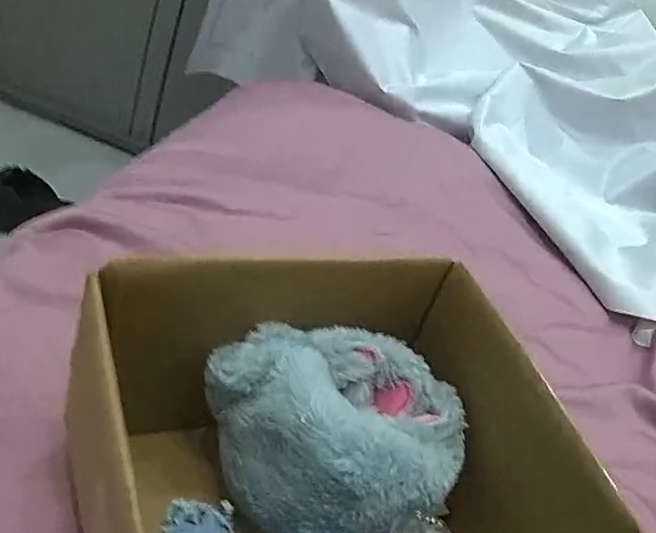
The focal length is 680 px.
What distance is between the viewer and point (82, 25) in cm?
126.5

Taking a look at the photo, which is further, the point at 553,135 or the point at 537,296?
the point at 553,135

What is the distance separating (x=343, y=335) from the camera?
0.875 feet

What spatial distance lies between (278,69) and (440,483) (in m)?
0.61

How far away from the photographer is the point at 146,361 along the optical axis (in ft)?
0.84

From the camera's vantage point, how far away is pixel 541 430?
0.23 m

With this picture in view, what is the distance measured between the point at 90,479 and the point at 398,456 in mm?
106

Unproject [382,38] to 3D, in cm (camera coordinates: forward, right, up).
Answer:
(63.1, 4.9, 22.3)

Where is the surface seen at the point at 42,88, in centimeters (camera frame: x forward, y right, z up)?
(136.5, -62.2, 41.0)

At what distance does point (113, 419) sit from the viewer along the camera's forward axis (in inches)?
7.08

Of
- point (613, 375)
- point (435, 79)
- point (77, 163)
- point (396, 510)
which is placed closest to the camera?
point (396, 510)

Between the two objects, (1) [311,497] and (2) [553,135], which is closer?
(1) [311,497]

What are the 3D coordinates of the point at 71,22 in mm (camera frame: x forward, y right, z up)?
(1268, -525, 520)

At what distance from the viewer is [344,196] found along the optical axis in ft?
1.60

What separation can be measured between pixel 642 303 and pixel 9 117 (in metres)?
1.32

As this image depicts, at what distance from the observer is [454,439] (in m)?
0.25

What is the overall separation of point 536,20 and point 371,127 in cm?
32.5

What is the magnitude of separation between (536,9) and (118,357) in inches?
27.45

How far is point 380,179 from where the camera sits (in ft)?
1.71

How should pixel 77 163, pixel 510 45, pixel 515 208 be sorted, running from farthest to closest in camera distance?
pixel 77 163
pixel 510 45
pixel 515 208

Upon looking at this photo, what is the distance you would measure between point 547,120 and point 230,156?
362 mm

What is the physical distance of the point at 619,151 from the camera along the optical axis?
2.272ft

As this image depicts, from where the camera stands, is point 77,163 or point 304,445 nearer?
point 304,445
